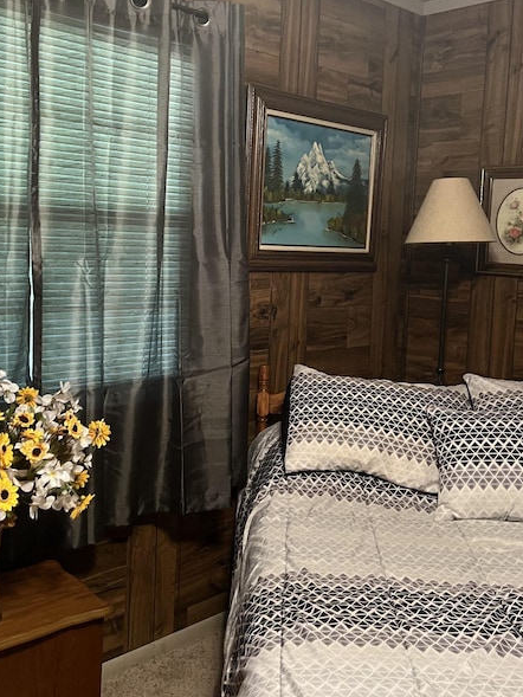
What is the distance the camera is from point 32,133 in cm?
202

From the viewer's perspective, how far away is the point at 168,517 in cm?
271

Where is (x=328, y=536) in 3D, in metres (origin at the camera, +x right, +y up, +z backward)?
(0.19, -0.54, -2.11)

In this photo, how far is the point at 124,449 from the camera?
2365 mm

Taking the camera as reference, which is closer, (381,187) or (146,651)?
(146,651)

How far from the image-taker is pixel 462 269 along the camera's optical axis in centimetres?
334

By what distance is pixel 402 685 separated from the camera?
4.87ft

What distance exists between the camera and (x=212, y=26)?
2360mm

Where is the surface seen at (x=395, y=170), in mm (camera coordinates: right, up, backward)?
(649, 857, -3391)

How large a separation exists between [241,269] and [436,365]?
4.48ft

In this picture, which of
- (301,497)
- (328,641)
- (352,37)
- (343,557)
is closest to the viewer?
(328,641)

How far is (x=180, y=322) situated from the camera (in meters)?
2.46

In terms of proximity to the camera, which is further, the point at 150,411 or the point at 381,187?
the point at 381,187

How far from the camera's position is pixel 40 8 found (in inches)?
78.3

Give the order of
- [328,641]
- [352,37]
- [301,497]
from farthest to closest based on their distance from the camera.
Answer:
[352,37], [301,497], [328,641]

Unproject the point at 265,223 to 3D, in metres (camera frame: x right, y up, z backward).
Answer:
(0.02, 0.51, -2.85)

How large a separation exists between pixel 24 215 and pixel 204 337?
758 mm

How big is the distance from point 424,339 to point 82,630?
2173mm

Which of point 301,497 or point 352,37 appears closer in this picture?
point 301,497

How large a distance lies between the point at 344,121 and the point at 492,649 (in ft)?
7.17

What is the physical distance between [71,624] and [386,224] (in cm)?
226

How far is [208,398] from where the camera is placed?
253 centimetres

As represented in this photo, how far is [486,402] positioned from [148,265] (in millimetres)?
1341
